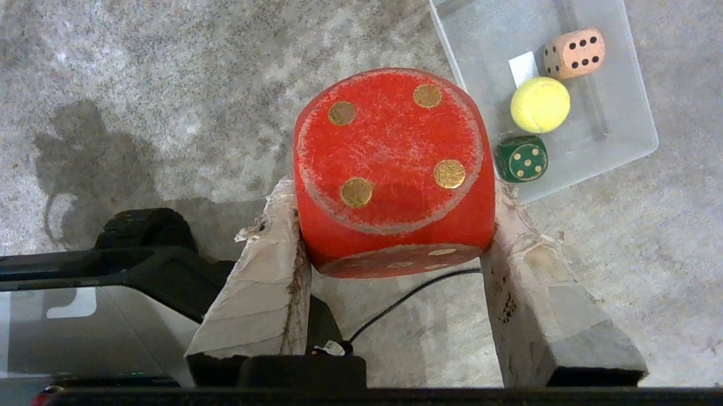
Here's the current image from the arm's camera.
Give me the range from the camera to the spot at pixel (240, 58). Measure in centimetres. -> 46.8 centimetres
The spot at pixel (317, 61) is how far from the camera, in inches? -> 18.2 inches
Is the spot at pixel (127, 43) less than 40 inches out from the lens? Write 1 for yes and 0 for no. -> 1
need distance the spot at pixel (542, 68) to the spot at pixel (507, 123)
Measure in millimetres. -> 76 millimetres
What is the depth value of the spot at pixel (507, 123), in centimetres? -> 46.5 centimetres
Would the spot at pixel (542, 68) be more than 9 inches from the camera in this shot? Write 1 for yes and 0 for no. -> 1
